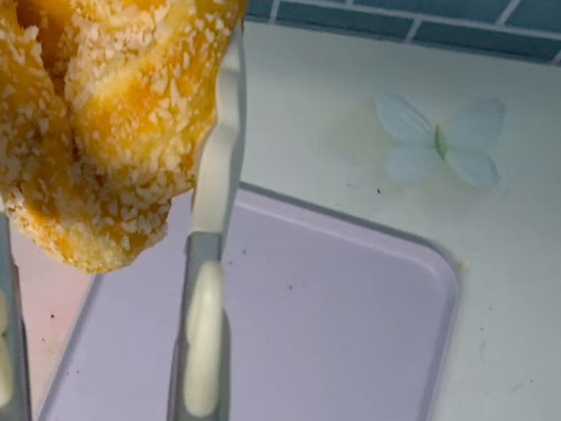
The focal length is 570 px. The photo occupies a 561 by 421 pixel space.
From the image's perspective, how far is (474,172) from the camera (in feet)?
1.88

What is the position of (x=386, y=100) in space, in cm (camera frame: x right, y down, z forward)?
(8.2, -8.4, 59.1)

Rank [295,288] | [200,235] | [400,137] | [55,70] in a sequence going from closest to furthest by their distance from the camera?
[200,235], [55,70], [295,288], [400,137]

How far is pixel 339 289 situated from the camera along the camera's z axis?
502 millimetres

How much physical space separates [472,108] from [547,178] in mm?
81

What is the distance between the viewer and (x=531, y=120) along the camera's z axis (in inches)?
23.78

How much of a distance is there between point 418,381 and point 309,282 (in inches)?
4.17

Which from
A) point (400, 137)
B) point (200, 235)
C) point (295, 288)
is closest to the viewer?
point (200, 235)

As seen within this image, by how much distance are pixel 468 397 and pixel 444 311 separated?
6.4 centimetres

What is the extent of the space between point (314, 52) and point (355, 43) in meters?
0.04

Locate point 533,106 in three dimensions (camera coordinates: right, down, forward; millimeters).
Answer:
(197, -74, 611)

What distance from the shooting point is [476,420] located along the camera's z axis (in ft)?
1.57

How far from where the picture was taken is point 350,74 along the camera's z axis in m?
0.60

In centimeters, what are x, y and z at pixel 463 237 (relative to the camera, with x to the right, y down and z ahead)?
(13.7, 2.7, 54.5)

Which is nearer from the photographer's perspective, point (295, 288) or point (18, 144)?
point (18, 144)

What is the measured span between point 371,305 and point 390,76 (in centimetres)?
20.6

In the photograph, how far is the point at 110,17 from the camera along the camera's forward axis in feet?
0.42

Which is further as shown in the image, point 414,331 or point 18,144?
point 414,331

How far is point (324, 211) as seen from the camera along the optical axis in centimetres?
53.5

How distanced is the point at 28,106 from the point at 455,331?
440 millimetres

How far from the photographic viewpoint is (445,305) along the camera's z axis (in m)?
0.51

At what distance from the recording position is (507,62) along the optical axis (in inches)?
24.66
